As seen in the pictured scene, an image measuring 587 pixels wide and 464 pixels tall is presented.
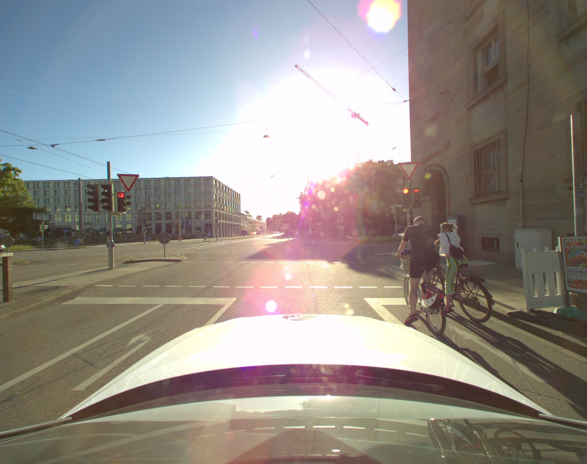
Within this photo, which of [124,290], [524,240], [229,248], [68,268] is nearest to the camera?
[124,290]

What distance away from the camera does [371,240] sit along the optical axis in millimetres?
24580

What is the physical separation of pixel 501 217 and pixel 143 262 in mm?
15805

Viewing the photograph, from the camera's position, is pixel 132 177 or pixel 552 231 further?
pixel 132 177

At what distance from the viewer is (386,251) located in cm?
1633

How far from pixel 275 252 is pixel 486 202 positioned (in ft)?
41.1

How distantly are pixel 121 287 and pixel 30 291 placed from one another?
210 centimetres

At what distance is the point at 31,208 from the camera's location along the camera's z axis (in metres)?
37.3

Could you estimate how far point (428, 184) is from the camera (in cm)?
1340

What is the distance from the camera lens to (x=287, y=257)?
13583mm

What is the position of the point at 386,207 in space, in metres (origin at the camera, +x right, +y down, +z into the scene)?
(17.37, -4.47, 43.14)

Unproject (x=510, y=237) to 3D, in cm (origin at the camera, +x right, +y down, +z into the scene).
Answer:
(755, 24, 778)

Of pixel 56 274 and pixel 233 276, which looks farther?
pixel 56 274

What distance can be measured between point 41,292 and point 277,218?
73901 millimetres

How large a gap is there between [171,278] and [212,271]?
1.53 m

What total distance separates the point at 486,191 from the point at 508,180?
1072 mm

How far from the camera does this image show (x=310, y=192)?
50.3 meters

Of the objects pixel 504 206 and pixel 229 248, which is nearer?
pixel 504 206

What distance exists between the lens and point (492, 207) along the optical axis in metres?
8.46

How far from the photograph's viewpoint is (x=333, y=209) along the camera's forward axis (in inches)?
1729

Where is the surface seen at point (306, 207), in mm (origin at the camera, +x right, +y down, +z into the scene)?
(1922, -5015, 47608)

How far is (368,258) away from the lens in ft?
40.7

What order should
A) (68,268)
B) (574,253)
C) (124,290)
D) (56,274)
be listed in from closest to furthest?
(574,253)
(124,290)
(56,274)
(68,268)
